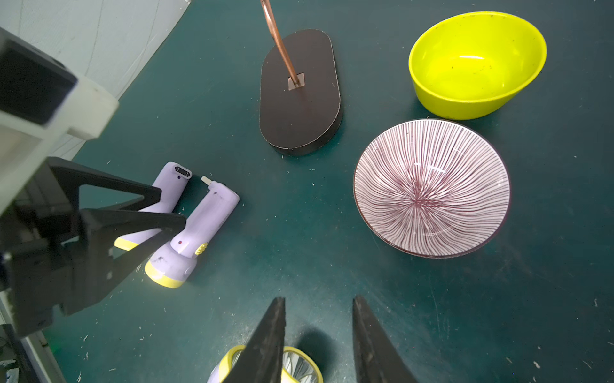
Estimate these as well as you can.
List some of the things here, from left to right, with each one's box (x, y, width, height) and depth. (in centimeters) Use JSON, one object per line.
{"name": "dark brown oval stand", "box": [260, 0, 82, 156], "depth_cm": 30.3}
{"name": "striped bowl", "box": [353, 119, 157, 139], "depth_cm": 21.8}
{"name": "yellow-green bowl", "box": [409, 12, 138, 108], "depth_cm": 26.2}

